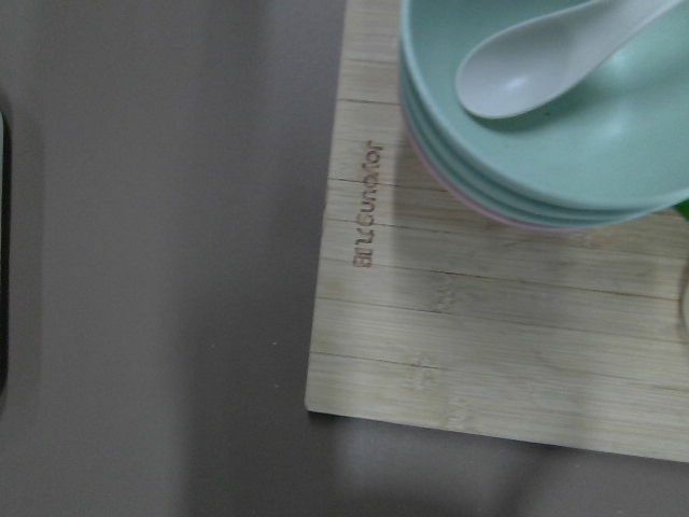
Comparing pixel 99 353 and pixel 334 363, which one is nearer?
pixel 334 363

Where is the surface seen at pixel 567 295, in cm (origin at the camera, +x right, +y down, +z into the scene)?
(12.0, 2.1, 26.9)

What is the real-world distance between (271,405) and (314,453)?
0.038 meters

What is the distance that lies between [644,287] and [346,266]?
6.32 inches

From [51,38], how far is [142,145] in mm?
92

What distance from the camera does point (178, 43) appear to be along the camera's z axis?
0.996 ft

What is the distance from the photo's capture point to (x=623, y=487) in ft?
0.924

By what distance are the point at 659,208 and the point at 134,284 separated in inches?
10.86

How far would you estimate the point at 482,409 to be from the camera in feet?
0.898

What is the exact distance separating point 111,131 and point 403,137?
180 mm

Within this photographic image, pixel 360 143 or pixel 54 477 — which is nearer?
pixel 360 143

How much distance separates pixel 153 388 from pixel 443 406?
0.175 metres

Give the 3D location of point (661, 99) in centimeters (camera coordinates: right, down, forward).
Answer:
(12.9, -6.5, 20.3)

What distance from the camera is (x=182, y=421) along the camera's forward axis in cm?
30.4

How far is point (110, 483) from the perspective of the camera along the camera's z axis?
30.8cm

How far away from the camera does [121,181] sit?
307mm

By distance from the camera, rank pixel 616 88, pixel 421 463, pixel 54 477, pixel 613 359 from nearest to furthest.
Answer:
pixel 616 88
pixel 613 359
pixel 421 463
pixel 54 477

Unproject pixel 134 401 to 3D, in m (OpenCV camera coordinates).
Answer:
(-0.131, 0.089, 0.307)

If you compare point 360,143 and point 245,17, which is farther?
point 245,17

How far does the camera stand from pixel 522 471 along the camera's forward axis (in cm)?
28.6

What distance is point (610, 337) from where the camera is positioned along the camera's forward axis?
0.268m

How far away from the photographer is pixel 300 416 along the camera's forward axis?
0.977 feet

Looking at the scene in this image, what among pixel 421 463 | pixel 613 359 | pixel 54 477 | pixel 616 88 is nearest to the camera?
pixel 616 88
